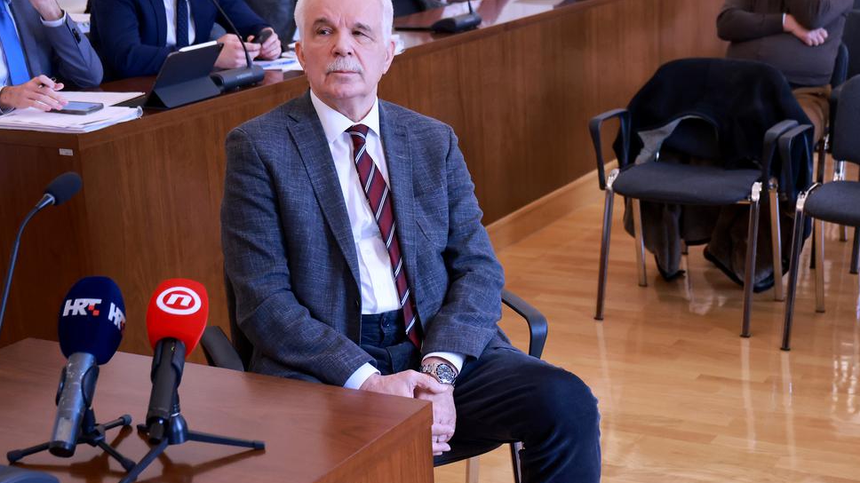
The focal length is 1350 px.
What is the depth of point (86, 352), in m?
1.771
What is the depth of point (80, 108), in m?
3.369
